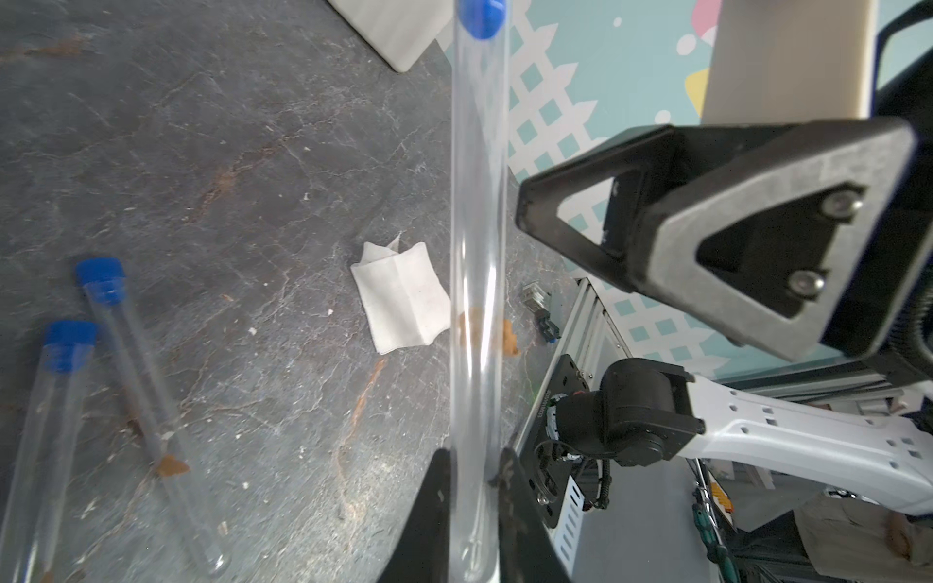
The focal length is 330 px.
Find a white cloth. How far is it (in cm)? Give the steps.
Position in the image: (406, 302)
Endpoints: (362, 304), (438, 280)
Size in the image = √((438 - 362)² + (304 - 280)²) = 80 px
Real size ≈ 6.6 cm
Depth = focal length × real size / size in the image = 330 × 6.6 / 80 = 27.2 cm
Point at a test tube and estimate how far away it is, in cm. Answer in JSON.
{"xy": [102, 278], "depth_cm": 16.2}
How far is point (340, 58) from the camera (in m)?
0.36
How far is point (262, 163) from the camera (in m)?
0.25
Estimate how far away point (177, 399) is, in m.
0.17
